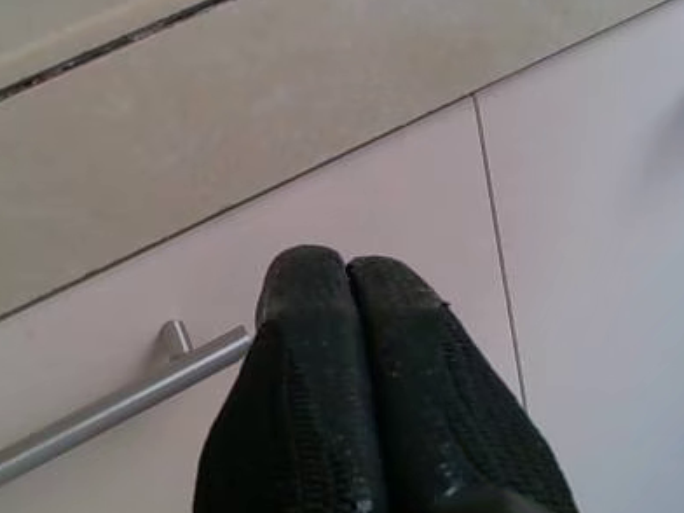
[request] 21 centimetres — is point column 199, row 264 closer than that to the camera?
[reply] No.
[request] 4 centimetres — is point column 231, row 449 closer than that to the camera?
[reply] No.
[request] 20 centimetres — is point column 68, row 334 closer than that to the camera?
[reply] No.
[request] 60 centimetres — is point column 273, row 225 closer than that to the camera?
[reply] Yes.
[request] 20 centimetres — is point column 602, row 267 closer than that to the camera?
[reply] No.
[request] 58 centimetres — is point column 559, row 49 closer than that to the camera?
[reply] Yes.
